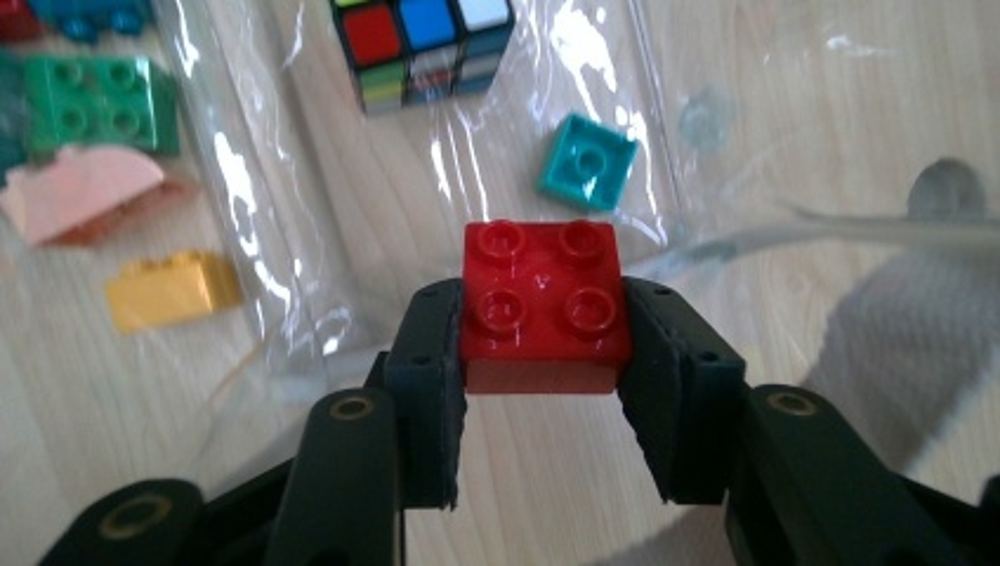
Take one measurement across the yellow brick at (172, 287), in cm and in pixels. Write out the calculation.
Actual span: about 2.2 cm
Edges: (167, 260), (179, 322)
Span in pixels = sqrt((179 - 167)^2 + (322 - 260)^2) = 63 px
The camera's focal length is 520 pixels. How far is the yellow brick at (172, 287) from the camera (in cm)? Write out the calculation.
Depth = focal length * actual span / span in pixels = 520 * 2.2 / 63 = 18.2 cm
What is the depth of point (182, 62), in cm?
19.9
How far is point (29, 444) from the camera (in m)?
0.20
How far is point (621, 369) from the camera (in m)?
0.09
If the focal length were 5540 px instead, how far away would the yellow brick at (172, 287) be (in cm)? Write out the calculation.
Depth = focal length * actual span / span in pixels = 5540 * 2.2 / 63 = 193.5 cm
